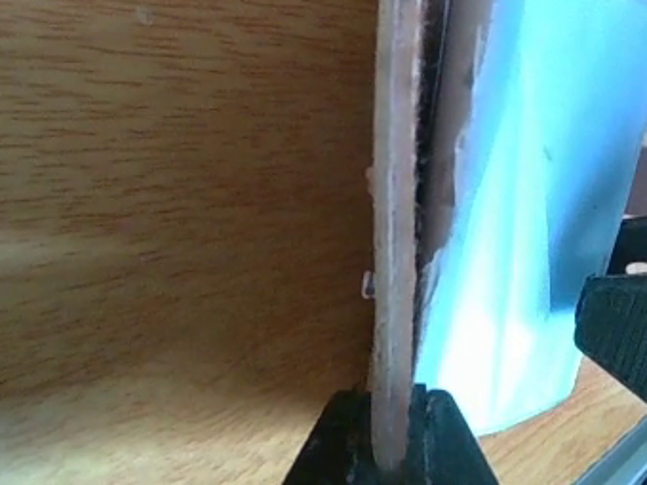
<question>I want to know how far pixel (x=299, y=255) is from the camera. Round it. Don't use digits.</question>
<answer>thirteen centimetres</answer>
<question>Let me know the depth of pixel (x=461, y=25). Round it. Don't use digits.</question>
<answer>ten centimetres</answer>
<question>Range to pixel (x=215, y=52)? Round it. Don't use digits.</question>
<answer>ten centimetres</answer>
<question>what is distance of pixel (x=8, y=375) to the camera
Round it. Don't use digits.</question>
<answer>ten centimetres</answer>
<question>How much is the distance from pixel (x=299, y=255) to pixel (x=215, y=52)? Round it. Don't use digits.</question>
<answer>four centimetres</answer>
